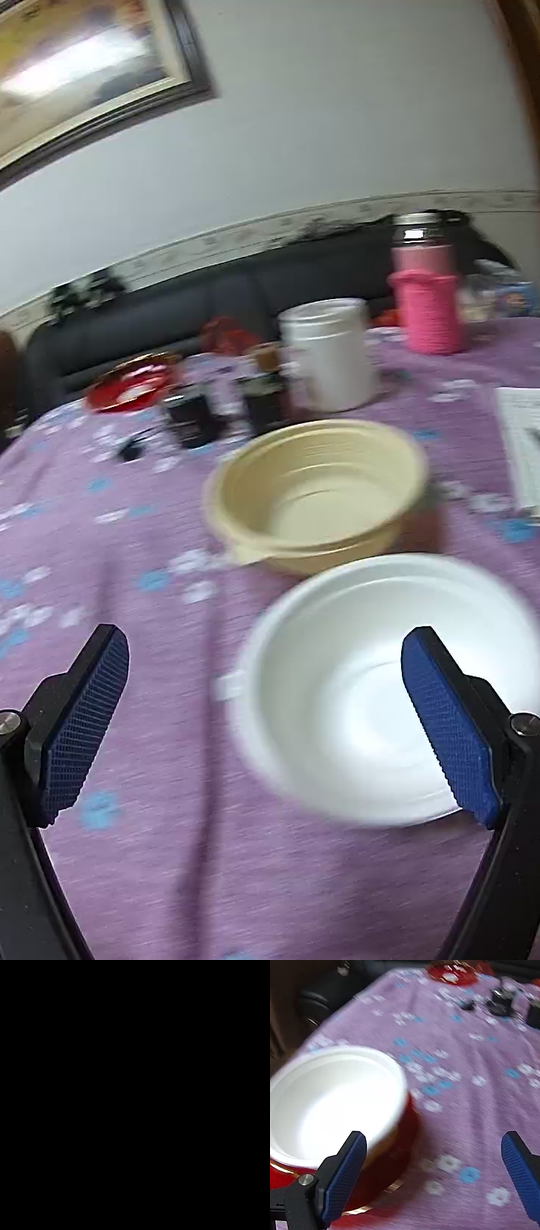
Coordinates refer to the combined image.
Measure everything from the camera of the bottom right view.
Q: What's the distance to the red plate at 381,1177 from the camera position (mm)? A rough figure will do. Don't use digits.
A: one hundred eighty-eight millimetres
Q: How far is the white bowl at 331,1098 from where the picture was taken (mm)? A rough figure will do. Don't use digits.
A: two hundred thirty-nine millimetres
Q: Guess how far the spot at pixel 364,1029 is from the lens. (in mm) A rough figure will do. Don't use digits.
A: four hundred forty millimetres
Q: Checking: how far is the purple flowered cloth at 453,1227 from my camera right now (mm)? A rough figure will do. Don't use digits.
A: one hundred ninety-eight millimetres
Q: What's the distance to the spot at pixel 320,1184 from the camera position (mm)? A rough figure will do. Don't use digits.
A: seventy-seven millimetres
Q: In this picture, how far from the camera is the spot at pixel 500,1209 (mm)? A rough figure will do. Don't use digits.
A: two hundred five millimetres
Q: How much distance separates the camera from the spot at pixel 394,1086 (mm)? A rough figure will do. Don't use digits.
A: two hundred three millimetres
